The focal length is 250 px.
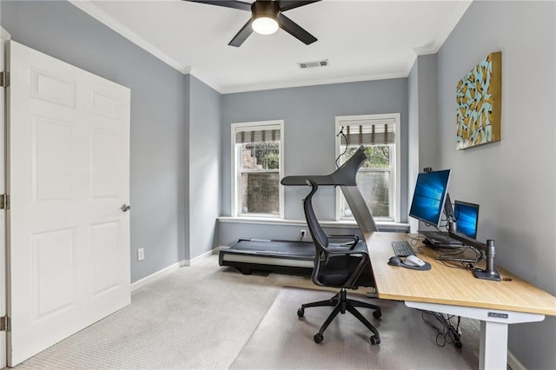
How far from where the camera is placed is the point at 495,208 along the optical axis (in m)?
1.76

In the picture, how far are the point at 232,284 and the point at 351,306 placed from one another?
57.3 inches

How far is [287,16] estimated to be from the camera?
2391mm

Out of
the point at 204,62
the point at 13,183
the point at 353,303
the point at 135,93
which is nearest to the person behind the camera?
the point at 13,183

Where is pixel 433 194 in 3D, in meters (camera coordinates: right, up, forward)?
(1.10, -0.07, 1.79)

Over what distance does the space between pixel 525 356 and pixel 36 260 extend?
3180 millimetres

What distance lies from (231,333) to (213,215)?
93.5 inches

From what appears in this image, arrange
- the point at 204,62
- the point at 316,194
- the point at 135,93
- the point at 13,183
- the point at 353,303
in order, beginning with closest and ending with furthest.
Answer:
the point at 13,183
the point at 353,303
the point at 135,93
the point at 204,62
the point at 316,194

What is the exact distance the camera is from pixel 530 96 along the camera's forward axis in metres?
1.43

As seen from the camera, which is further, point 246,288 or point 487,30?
point 246,288

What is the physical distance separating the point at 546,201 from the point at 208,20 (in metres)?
2.87

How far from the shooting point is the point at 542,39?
134 cm

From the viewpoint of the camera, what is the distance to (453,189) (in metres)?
2.47

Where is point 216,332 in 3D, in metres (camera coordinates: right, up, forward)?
(-0.49, -1.18, 2.04)

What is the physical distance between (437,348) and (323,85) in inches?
137

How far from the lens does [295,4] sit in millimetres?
1880

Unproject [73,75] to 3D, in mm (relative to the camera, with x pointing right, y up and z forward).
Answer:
(-1619, 863, 2010)

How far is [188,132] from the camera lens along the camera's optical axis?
357cm

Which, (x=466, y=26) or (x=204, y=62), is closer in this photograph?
(x=466, y=26)

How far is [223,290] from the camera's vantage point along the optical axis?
9.22ft

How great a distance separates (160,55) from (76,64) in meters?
1.10

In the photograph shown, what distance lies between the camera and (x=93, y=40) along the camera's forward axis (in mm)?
2324

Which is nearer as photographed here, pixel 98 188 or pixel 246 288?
pixel 98 188
